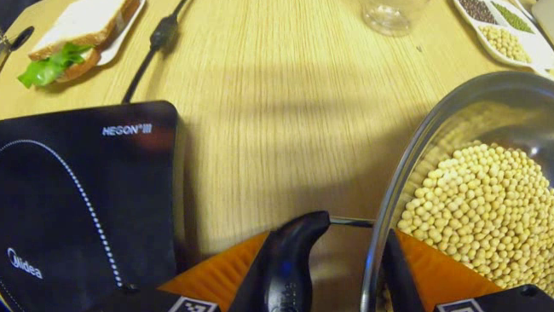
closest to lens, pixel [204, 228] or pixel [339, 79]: Pixel [204, 228].
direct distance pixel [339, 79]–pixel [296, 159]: 8 cm.
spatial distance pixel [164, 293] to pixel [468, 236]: 17 cm.
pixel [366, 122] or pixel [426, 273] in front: Pixel [426, 273].
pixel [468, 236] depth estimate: 14 cm.
